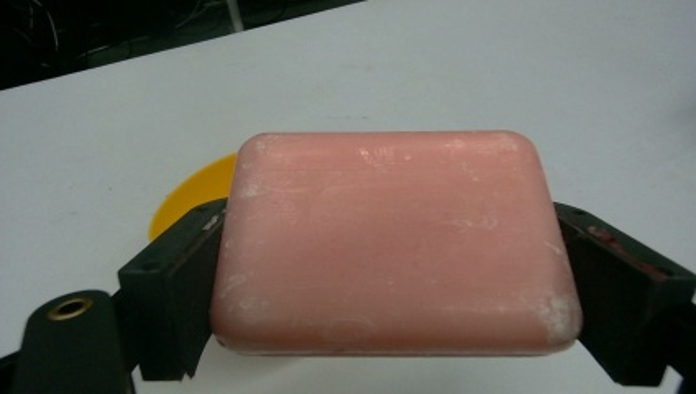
If the yellow bowl at <206, 186> were picked up and set down at the pink soap bar at <393, 250>, it would have traveled across the image to the right.
the depth move for the yellow bowl at <206, 186> to reach the pink soap bar at <393, 250>, relative to the camera, is closer
In image terms, the vertical direction the yellow bowl at <206, 186> must move to reach the pink soap bar at <393, 250> is down.
